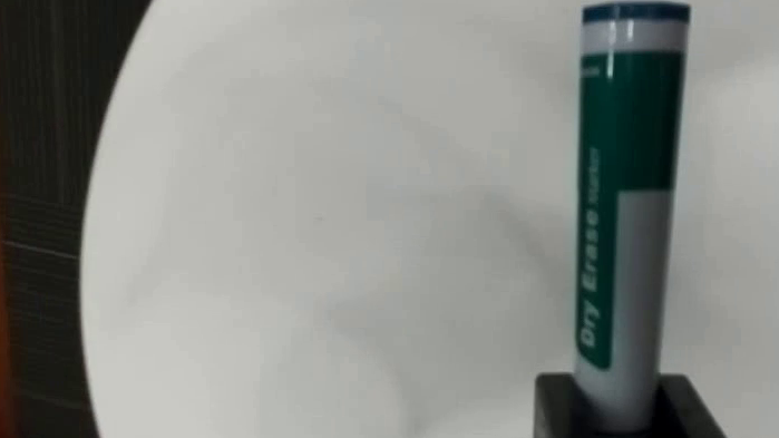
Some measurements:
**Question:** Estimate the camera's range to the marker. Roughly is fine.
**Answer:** From where the picture was taken, the marker is about 13 centimetres away.

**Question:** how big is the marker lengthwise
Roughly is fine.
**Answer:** A ruler laid along the marker would read about 8 centimetres.

